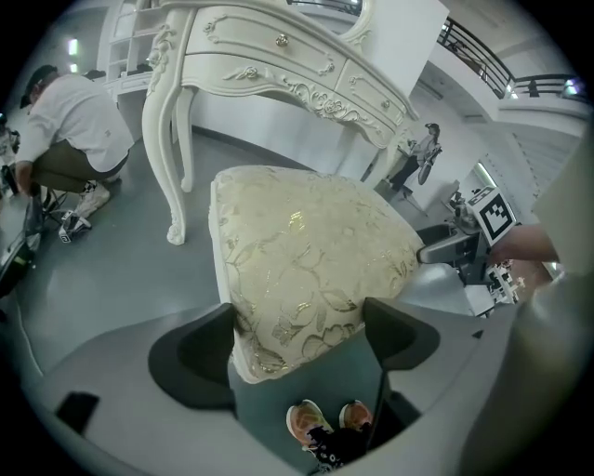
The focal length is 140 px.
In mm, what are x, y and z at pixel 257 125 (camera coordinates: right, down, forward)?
(-380, -1062, 1087)

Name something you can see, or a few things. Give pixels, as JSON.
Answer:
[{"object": "white shirt", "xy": [73, 121]}]

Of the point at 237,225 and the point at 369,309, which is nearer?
the point at 369,309

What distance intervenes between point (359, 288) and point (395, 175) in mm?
3472

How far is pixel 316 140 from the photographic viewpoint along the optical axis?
1.037 meters

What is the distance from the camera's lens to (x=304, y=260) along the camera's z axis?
0.094 m

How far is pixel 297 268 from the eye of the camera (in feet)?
0.293

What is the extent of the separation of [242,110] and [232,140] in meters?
0.337

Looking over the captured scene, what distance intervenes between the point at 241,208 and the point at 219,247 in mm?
35

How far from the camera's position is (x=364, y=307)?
83 mm

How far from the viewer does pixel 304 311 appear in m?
0.076

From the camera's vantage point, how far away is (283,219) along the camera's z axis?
107 millimetres

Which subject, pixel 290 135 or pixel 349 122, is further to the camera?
pixel 290 135

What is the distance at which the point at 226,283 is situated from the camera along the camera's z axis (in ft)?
0.265

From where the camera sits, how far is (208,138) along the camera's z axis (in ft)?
4.104

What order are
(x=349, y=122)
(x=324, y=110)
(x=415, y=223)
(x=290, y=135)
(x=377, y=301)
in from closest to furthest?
1. (x=377, y=301)
2. (x=324, y=110)
3. (x=349, y=122)
4. (x=290, y=135)
5. (x=415, y=223)

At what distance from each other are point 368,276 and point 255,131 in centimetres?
154.5

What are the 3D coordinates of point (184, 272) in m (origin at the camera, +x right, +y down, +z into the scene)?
(-0.422, 0.133, 0.438)
